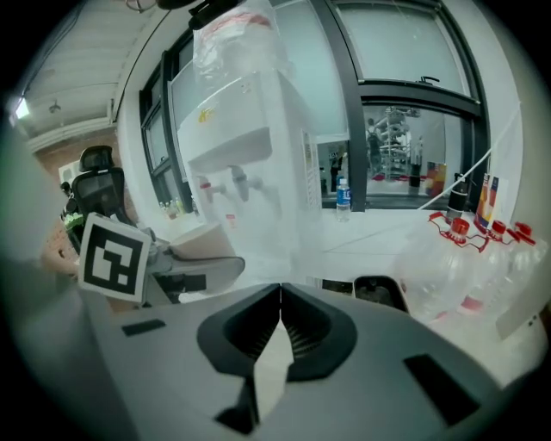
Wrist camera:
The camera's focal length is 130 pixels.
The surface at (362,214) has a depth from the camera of six hundred forty millimetres.
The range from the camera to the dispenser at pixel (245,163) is two hundred thirty-one millimetres.
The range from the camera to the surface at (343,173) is eight hundred twenty-seven millimetres.
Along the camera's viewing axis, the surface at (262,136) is one hundred eighty-one millimetres out.
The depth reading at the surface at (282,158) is one hundred eighty-four millimetres.
